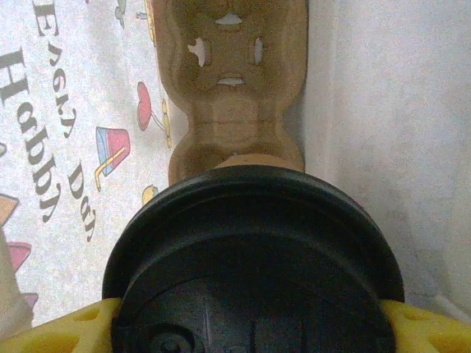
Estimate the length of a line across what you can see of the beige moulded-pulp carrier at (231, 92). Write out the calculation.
Real size ~ 9.9 cm
Edges: (167, 92), (300, 92)
Size in pixels = 300 - 167 = 133 px
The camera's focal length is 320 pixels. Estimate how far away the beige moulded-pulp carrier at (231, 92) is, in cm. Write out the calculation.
Depth = focal length * real size / size in pixels = 320 * 9.9 / 133 = 23.8 cm
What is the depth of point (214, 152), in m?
0.26
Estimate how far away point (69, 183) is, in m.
0.12
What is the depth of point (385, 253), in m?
0.09
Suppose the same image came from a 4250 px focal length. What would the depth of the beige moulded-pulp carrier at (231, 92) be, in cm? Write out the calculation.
Depth = focal length * real size / size in pixels = 4250 * 9.9 / 133 = 316.4 cm
